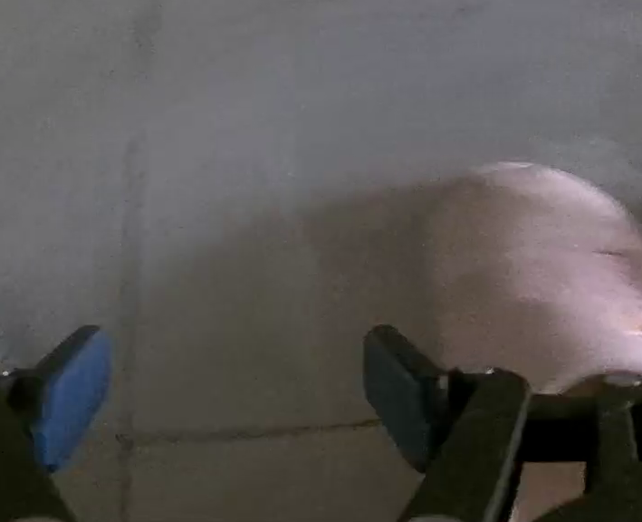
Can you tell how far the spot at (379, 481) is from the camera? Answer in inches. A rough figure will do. 10 inches
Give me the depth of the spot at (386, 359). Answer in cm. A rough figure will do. 13 centimeters
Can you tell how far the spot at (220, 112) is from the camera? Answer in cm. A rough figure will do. 33 centimeters
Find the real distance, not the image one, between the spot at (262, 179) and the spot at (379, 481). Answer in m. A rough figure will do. 0.15 meters
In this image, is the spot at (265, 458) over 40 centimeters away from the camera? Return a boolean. false
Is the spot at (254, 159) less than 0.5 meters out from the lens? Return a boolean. true
